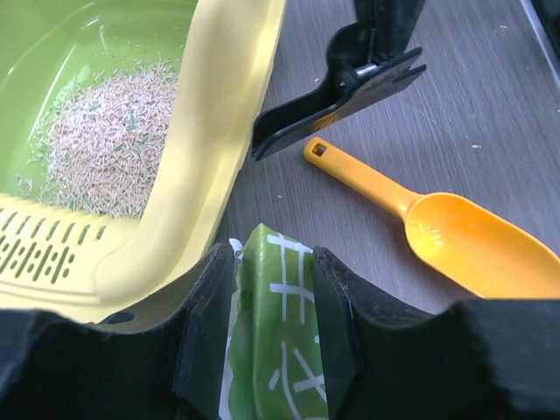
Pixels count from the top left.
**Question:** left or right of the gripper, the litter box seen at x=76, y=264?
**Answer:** Left.

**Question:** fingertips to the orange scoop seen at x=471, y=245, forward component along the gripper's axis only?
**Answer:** 71 millimetres.

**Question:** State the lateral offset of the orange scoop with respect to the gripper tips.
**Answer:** Right by 156 millimetres.

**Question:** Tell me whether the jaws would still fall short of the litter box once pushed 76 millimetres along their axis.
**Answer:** No.

